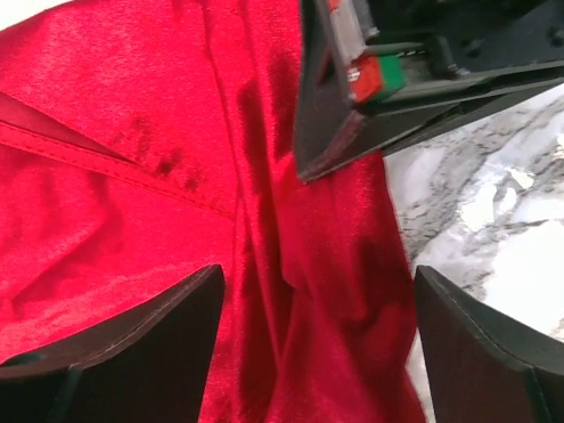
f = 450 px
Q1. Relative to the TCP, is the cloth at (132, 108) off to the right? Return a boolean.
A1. False

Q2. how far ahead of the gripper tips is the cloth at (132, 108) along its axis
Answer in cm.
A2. 6.0

